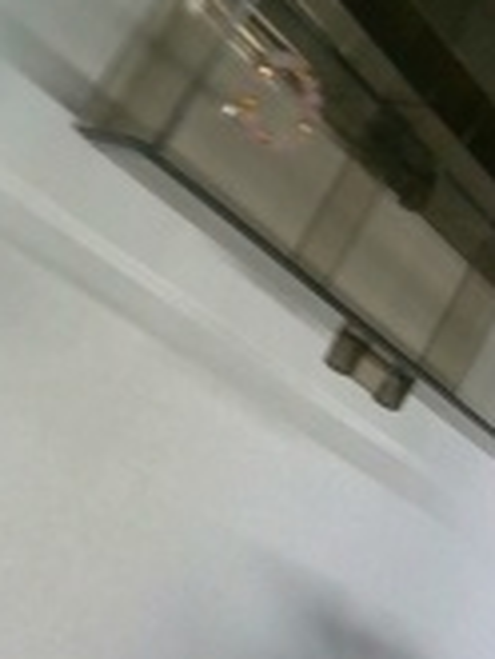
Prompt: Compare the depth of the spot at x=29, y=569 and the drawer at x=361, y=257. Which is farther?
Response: The drawer at x=361, y=257.

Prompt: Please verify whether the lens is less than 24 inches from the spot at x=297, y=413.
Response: Yes.

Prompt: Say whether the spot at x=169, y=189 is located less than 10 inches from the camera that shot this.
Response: Yes.

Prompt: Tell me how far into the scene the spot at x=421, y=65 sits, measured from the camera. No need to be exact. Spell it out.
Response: Nine inches.

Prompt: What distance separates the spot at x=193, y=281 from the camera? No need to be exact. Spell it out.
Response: Eleven inches.

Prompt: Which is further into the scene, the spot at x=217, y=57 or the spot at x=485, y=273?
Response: The spot at x=485, y=273.

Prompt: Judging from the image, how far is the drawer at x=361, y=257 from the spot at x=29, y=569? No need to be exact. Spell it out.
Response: Six inches.

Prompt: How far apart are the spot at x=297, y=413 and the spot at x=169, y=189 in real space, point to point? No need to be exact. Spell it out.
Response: Five inches.

